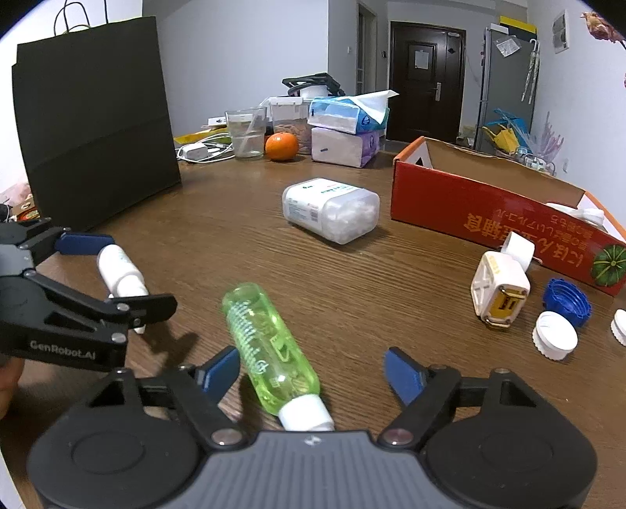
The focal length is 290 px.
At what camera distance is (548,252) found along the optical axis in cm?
24.3

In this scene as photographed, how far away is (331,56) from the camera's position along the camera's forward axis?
2145mm

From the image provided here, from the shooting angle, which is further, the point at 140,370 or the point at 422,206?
the point at 422,206

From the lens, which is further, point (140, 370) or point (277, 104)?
point (277, 104)

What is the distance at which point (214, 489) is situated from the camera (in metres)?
0.040

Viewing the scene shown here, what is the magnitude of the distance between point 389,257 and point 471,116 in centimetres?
466.8

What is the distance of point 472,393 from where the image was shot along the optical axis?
81mm

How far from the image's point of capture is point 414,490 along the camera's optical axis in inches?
1.57

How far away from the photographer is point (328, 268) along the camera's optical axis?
0.251 meters

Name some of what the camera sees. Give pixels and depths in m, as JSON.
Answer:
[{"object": "black paper bag", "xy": [94, 118], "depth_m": 0.276}, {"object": "brown wooden bench", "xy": [352, 274], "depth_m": 0.244}, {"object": "translucent green spray bottle", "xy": [266, 349], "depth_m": 0.147}, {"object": "open red cardboard box", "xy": [489, 212], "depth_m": 0.258}, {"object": "white adapter", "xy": [499, 294], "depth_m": 0.178}]

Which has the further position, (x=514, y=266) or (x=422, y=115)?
(x=422, y=115)

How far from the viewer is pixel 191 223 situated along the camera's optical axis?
1.068ft

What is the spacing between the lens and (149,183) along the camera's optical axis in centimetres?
40.5

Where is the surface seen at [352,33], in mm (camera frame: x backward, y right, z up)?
(-2323, 419, 2755)

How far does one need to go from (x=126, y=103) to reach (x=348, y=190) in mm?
369

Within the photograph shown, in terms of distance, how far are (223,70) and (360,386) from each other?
3534mm

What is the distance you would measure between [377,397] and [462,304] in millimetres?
113

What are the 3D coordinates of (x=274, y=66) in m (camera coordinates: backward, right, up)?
(-2.311, -0.400, 2.158)
